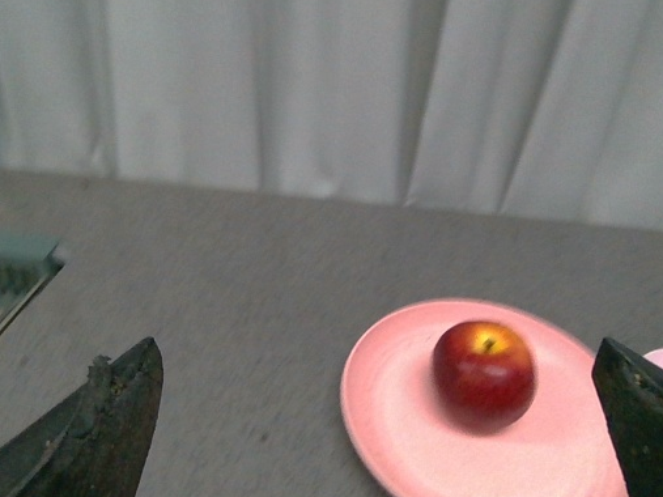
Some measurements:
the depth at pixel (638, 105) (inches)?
24 in
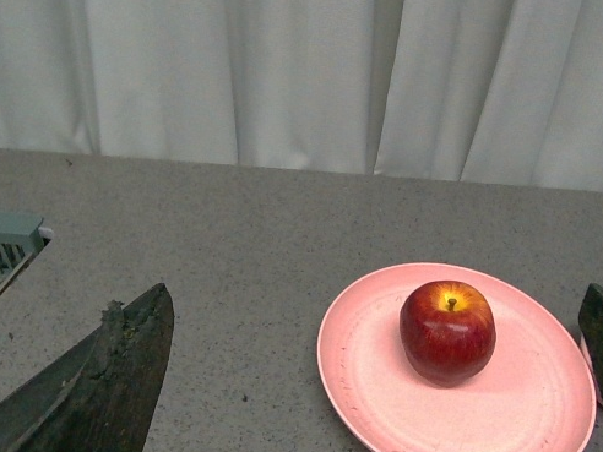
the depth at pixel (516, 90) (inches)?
24 in
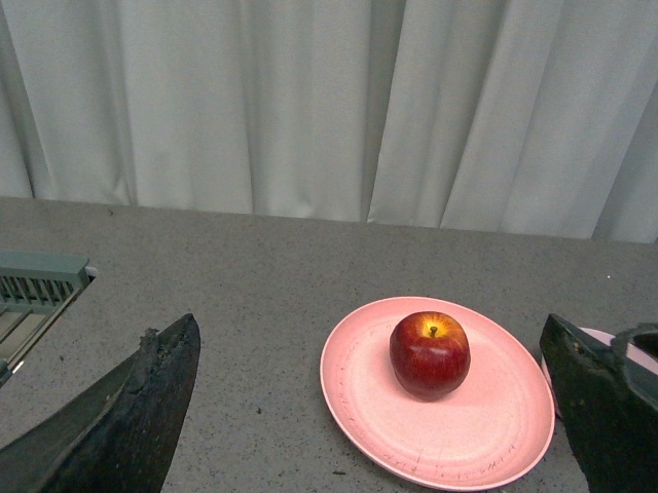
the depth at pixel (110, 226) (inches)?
26 in
